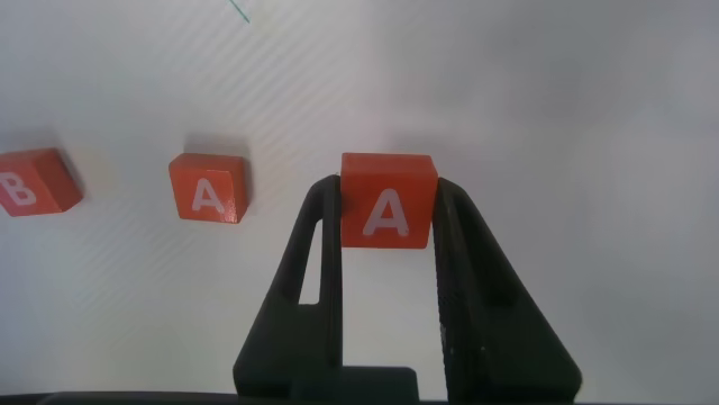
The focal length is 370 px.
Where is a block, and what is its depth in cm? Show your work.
Pixel: (388, 181)
Edge pixels: (387, 246), (389, 154)
Apparent size = √((389 - 387)² + (246 - 154)²) = 92 px
Physical size ≈ 3.1 cm
Distance = focal length × physical size / apparent size = 370 × 3.1 / 92 = 12.5 cm
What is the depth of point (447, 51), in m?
0.15
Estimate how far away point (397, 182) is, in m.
0.11
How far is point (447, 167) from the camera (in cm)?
17.1
